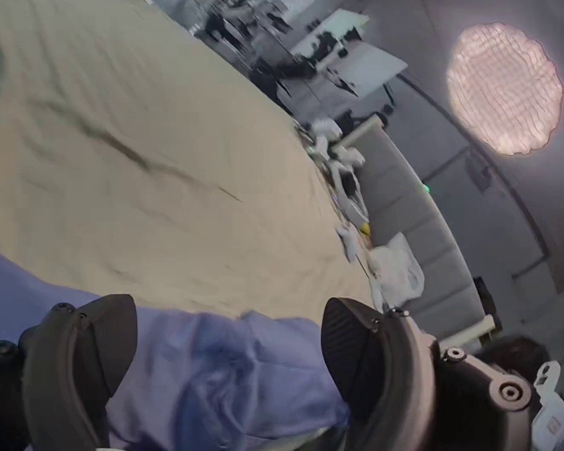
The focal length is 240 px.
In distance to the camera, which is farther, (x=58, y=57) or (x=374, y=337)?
(x=58, y=57)

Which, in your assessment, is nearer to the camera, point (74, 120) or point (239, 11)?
point (74, 120)

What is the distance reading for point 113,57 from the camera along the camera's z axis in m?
0.264

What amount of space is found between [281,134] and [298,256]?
1.729 feet

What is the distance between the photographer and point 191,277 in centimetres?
24.0

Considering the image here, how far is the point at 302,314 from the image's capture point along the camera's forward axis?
384 millimetres

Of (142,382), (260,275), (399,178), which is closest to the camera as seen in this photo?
(142,382)

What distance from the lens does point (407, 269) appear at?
894 millimetres

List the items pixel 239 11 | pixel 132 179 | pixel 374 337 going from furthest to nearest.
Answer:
pixel 239 11
pixel 132 179
pixel 374 337

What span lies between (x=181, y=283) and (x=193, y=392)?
0.108 meters

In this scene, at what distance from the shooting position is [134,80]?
291mm

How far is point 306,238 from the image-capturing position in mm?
546

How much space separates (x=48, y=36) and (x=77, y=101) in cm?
16.1

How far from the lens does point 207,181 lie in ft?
1.111

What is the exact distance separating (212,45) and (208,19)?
62.2 cm

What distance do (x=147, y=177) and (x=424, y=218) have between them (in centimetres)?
106.7

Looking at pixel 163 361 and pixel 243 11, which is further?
pixel 243 11

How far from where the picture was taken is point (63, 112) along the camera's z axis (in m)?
0.166

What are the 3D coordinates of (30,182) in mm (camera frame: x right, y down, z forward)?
(-205, -29, 121)

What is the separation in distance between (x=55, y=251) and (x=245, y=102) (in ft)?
2.330

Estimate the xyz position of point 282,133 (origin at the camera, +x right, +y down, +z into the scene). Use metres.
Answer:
(0.008, -0.330, 0.835)

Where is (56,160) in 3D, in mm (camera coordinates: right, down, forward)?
(-205, -55, 149)

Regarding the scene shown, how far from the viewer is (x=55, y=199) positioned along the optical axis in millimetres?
141
